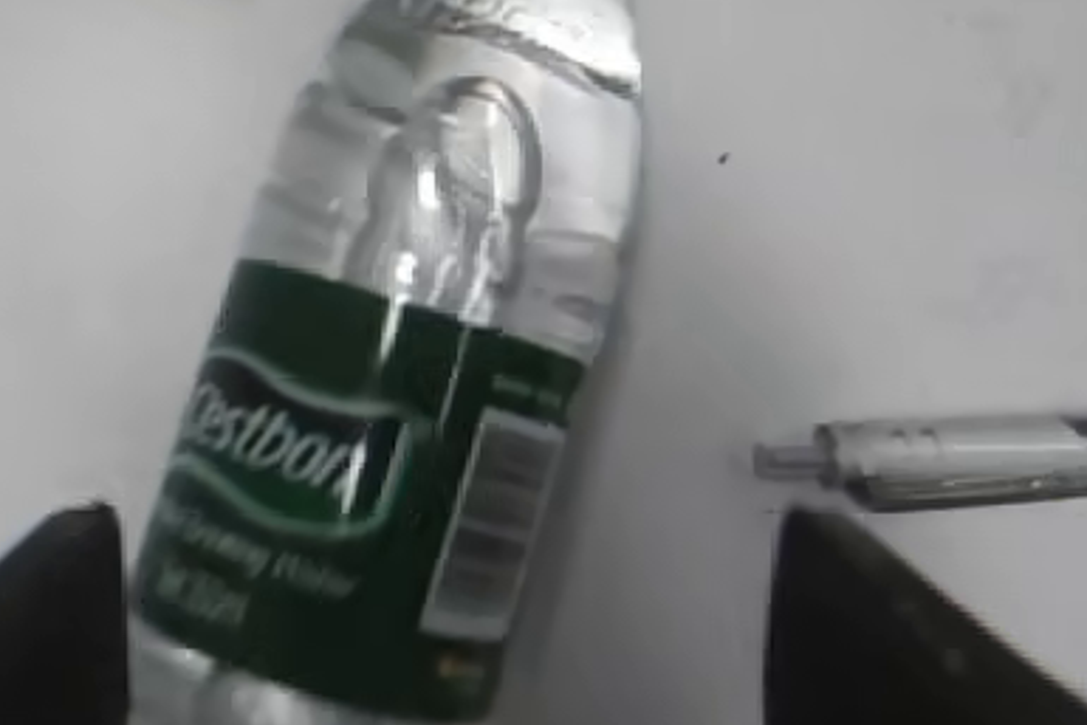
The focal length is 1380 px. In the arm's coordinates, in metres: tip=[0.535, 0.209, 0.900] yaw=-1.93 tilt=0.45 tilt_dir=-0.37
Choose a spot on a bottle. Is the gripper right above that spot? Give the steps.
Bottle: pixel (407, 331)
Where the gripper would land: (432, 534)
Gap right in the image ≈ -0.003 m
Gap up in the image ≈ 0.028 m
Image right, in the arm's axes = (cos(yaw), sin(yaw)) = (cos(-1.93), sin(-1.93)) = (-0.352, -0.936)
Image up, in the arm's axes = (-sin(yaw), cos(yaw)) = (0.936, -0.352)
Move = gap right · image right + gap up · image up = -0.003 · (-0.352, -0.936) + 0.028 · (0.936, -0.352) = (0.027, -0.007) m
Goal = tip + move = (0.535, 0.209) + (0.027, -0.007) = (0.562, 0.202) m
Distance to move = √(0.027² + (-0.007)²) = 0.028 m
Lined up (within 0.02 m)? 0.028 ≥ 0.02, so no
